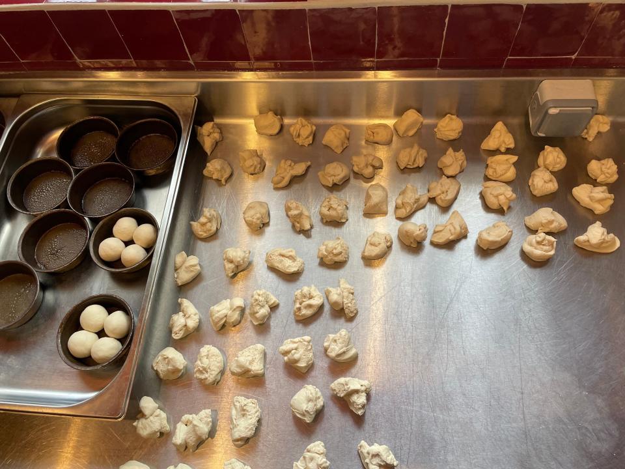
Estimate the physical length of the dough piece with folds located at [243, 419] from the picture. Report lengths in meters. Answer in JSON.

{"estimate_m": 0.065}

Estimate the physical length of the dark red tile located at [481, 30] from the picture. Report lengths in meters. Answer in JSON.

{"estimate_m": 0.109}

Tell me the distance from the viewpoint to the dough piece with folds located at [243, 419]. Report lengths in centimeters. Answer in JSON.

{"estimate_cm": 87.9}

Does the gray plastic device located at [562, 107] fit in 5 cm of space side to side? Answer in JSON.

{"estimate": false}

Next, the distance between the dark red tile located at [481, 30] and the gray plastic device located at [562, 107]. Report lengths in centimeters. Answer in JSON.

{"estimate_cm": 16.1}

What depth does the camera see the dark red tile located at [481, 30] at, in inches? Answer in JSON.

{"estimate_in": 36.8}

